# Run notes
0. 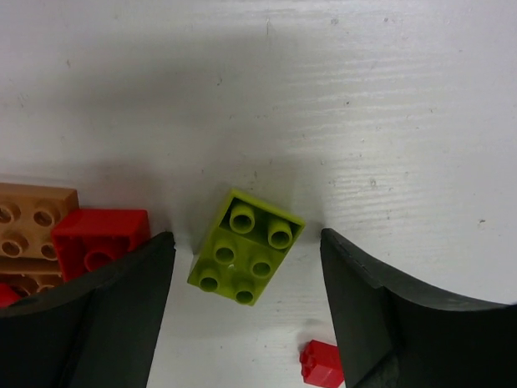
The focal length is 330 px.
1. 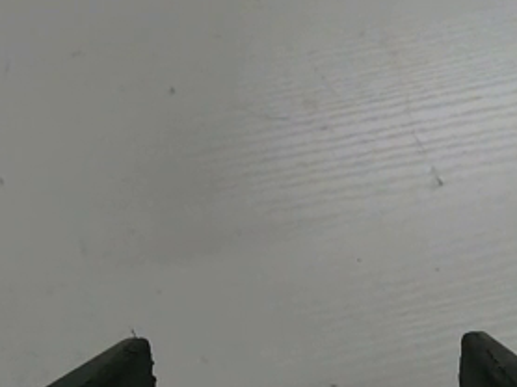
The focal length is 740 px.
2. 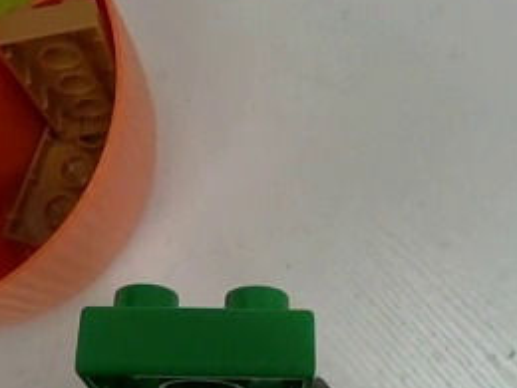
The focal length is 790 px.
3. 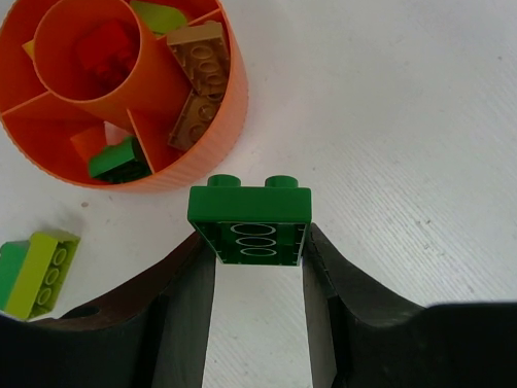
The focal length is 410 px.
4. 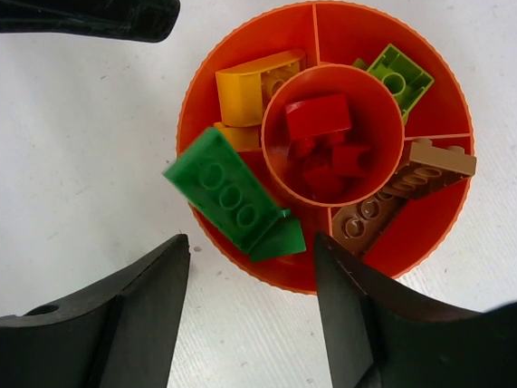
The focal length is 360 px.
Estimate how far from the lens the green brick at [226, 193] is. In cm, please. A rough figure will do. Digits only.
17
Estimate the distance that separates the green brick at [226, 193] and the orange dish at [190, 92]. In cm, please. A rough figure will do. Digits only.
6
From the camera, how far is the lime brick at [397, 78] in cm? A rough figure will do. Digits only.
19
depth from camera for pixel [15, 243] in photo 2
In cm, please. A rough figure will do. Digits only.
28
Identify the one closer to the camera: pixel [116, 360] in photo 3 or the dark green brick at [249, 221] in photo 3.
pixel [116, 360] in photo 3
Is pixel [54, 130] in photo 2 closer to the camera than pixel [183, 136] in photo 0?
No
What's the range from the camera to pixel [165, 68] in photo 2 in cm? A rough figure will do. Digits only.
34
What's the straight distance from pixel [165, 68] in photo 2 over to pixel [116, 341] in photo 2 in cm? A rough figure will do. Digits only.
25
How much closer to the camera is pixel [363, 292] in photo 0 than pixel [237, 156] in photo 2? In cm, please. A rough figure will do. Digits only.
24
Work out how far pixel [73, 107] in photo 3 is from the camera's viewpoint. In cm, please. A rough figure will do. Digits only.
27
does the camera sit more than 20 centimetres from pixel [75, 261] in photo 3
Yes
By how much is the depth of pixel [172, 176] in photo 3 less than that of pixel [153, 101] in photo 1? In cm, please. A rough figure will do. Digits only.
9
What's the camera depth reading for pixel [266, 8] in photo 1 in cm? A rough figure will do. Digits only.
33
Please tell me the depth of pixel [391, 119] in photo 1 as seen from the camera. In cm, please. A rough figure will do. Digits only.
32
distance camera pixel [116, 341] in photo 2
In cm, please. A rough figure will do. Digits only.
10
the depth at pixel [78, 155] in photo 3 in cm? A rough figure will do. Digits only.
29
